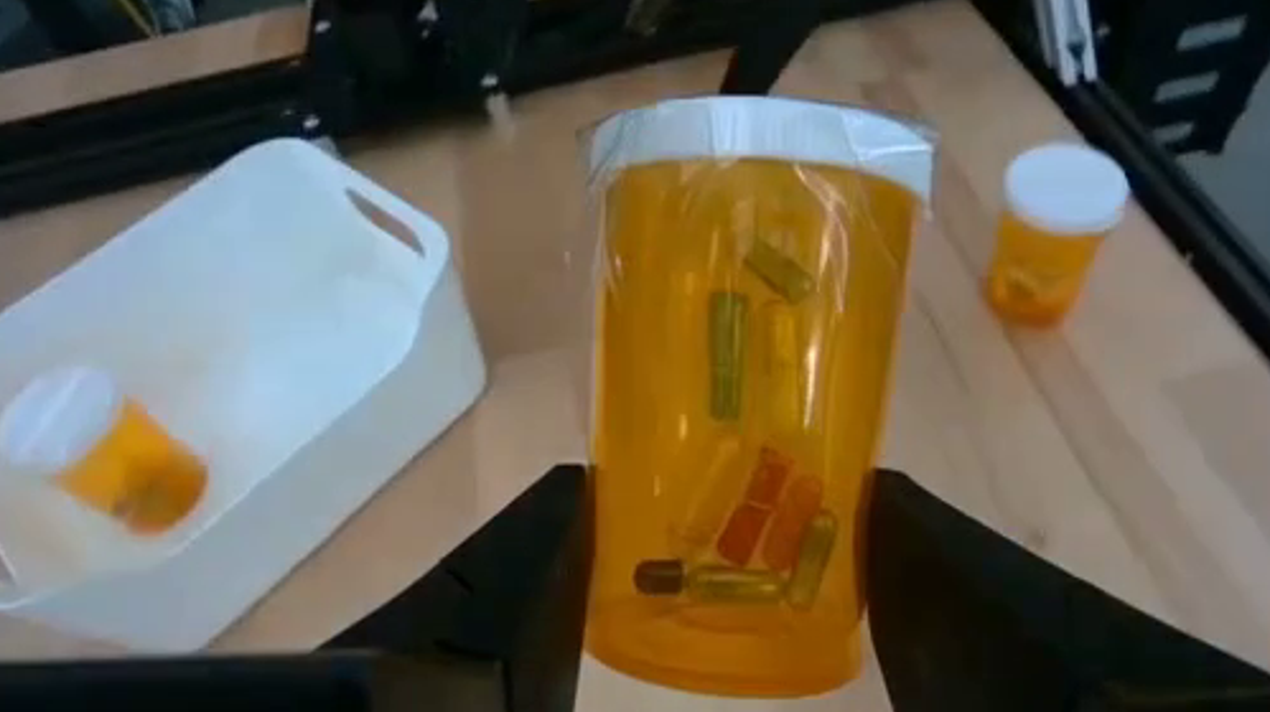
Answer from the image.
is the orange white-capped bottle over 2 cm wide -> yes
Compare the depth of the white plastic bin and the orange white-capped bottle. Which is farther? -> the white plastic bin
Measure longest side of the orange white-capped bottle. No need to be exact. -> 7 cm
